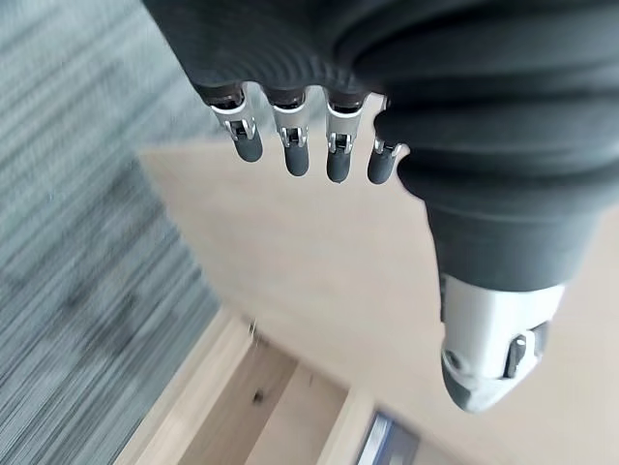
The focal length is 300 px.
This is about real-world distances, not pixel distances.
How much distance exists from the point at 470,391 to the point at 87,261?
0.66m

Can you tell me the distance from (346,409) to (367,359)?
0.11 m

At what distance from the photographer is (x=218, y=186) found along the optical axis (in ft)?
1.32

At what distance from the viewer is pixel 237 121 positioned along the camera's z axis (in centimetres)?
14.1

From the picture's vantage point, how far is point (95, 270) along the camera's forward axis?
56.6 cm

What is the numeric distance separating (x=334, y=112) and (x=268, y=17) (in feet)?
0.23

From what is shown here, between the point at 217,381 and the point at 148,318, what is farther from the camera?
the point at 217,381

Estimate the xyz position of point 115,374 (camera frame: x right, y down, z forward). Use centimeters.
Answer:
(-42.0, 25.9, 63.0)

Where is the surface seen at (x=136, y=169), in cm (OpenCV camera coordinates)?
(-34.8, -15.7, 58.4)

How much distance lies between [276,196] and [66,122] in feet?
1.40

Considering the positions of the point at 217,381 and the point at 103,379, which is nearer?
the point at 103,379

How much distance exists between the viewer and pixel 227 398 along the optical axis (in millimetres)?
771

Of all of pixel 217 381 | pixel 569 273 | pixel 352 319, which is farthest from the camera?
pixel 217 381

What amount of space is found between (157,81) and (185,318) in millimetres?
506

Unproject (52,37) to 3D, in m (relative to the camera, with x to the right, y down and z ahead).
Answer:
(-0.412, -0.332, 0.461)

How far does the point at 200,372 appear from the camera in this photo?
2.329ft

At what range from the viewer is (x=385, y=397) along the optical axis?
1.667ft

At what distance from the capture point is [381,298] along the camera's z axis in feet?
1.08

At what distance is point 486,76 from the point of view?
0.153 ft

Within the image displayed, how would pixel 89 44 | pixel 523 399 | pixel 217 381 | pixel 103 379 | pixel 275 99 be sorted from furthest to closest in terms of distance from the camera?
pixel 217 381, pixel 103 379, pixel 89 44, pixel 523 399, pixel 275 99

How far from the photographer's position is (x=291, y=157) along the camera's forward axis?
172 millimetres

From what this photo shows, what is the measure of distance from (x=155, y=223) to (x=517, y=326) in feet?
2.24

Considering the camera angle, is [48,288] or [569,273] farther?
[48,288]
